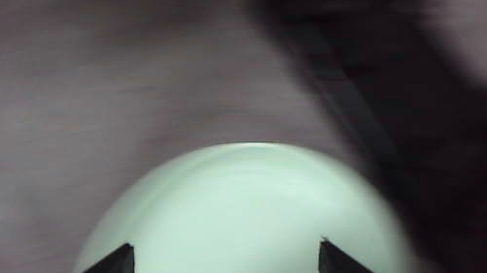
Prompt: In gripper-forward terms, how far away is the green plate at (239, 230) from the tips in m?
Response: Along the tool axis, the green plate at (239, 230) sits beyond the tool tip by 0.153 meters.

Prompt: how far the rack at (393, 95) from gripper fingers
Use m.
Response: Distance from the claw tips to the rack at (393, 95) is estimated at 0.249 meters.

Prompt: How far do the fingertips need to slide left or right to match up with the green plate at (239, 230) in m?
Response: The lateral move that lines the hand up with the green plate at (239, 230) is 0.008 meters right.

